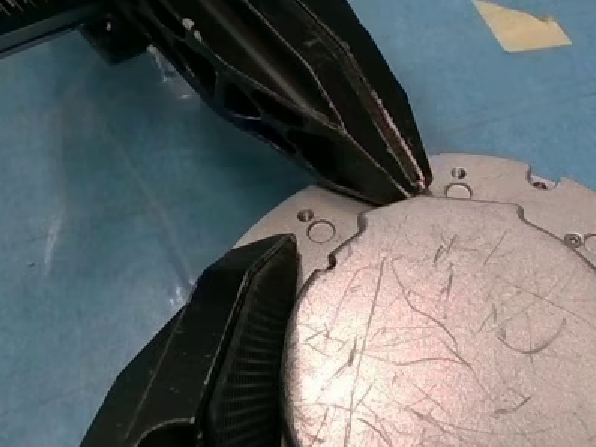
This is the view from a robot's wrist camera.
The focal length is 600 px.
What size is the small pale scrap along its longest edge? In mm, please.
About 27 millimetres.
